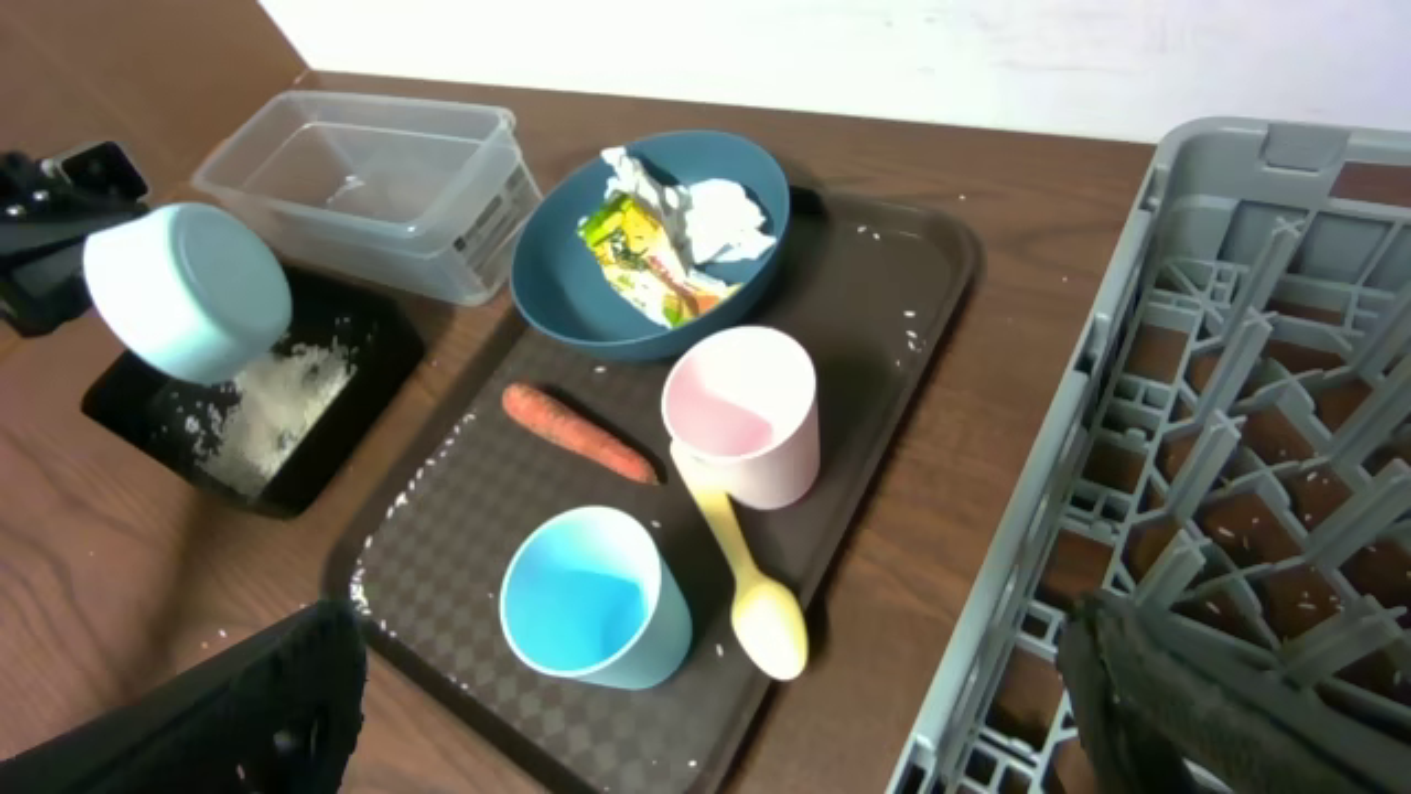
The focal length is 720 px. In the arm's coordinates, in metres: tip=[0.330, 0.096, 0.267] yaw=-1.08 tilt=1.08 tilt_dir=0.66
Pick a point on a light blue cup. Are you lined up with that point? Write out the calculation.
Light blue cup: pixel (596, 616)
Going straight down, the gripper lands: below the image
Error right in the image ≈ -0.129 m
Error up in the image ≈ 0.093 m
Image right, in the arm's axes = (cos(yaw), sin(yaw)) = (cos(-1.08), sin(-1.08)) = (0.471, -0.882)
Image up, in the arm's axes = (-sin(yaw), cos(yaw)) = (0.882, 0.471)
Move = error right × image right + error up × image up = -0.129 × (0.471, -0.882) + 0.093 × (0.882, 0.471) = (0.021, 0.158) m
Target = tip + move = (0.330, 0.096) + (0.021, 0.158) = (0.351, 0.254) m
Length of the move = √(0.021² + 0.158²) = 0.159 m
Lined up (within 0.02 m)? 0.159 ≥ 0.02, so no
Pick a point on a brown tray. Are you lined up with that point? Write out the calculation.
Brown tray: pixel (878, 256)
Going straight down, the gripper lands: below the image
Error right in the image ≈ 0.040 m
Error up in the image ≈ 0.330 m
Image right, in the arm's axes = (cos(yaw), sin(yaw)) = (cos(-1.08), sin(-1.08)) = (0.471, -0.882)
Image up, in the arm's axes = (-sin(yaw), cos(yaw)) = (0.882, 0.471)
Move = error right × image right + error up × image up = 0.040 × (0.471, -0.882) + 0.330 × (0.882, 0.471) = (0.310, 0.120) m
Target = tip + move = (0.330, 0.096) + (0.310, 0.120) = (0.640, 0.216) m
Length of the move = √(0.310² + 0.120²) = 0.332 m
Lined up (within 0.02 m)? 0.332 ≥ 0.02, so no
